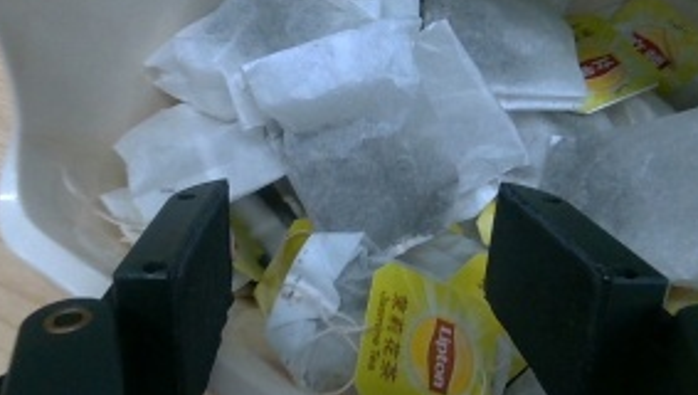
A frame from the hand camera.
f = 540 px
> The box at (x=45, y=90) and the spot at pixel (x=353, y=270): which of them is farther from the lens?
the spot at pixel (x=353, y=270)
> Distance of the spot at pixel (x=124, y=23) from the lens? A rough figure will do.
about 11 centimetres
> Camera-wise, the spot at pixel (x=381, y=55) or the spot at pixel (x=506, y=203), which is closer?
the spot at pixel (x=506, y=203)
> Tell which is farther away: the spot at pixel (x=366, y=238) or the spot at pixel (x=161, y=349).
the spot at pixel (x=366, y=238)
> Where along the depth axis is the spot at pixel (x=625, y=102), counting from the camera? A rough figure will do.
about 14 centimetres
